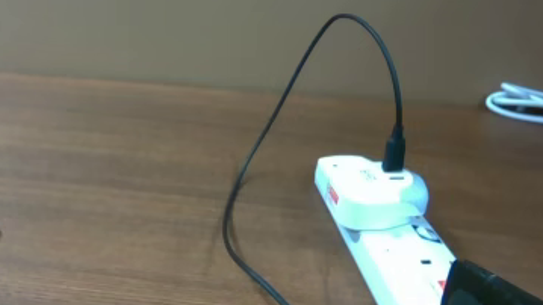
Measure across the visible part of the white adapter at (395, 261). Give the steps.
Physical size ~ 6.4 cm
Edges: (364, 277), (440, 239)
Size in pixels = sqrt((440 - 364)**2 + (277 - 239)**2) = 85 px
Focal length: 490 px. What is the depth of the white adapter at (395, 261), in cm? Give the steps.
Depth = focal length * physical size / size in pixels = 490 * 6.4 / 85 = 36.9 cm
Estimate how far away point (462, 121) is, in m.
0.595
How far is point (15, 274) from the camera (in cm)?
34.0
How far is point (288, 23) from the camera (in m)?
0.610
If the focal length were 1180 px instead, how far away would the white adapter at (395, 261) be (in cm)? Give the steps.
Depth = focal length * physical size / size in pixels = 1180 * 6.4 / 85 = 88.8 cm
